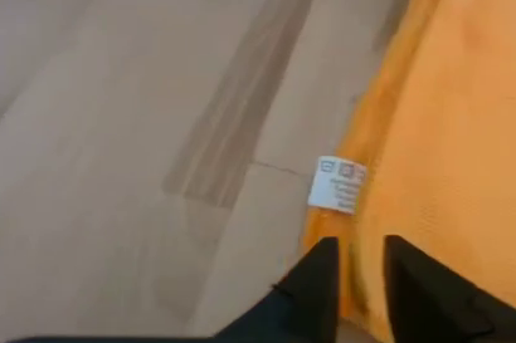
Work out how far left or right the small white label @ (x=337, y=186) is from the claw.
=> Probably 0.004m left.
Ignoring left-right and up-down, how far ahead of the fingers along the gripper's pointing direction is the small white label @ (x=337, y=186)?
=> Approx. 0.043m.
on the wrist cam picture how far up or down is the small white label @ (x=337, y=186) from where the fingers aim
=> Nudge it 0.002m up.
